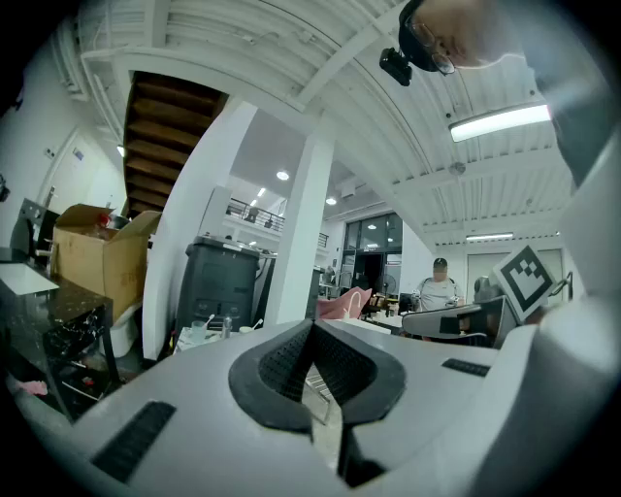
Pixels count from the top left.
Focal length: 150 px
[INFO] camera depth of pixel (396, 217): 19 feet.
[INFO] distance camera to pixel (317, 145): 4 feet.
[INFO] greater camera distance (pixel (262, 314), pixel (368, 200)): Pixel (368, 200).
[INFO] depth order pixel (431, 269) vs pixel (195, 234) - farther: Pixel (431, 269).
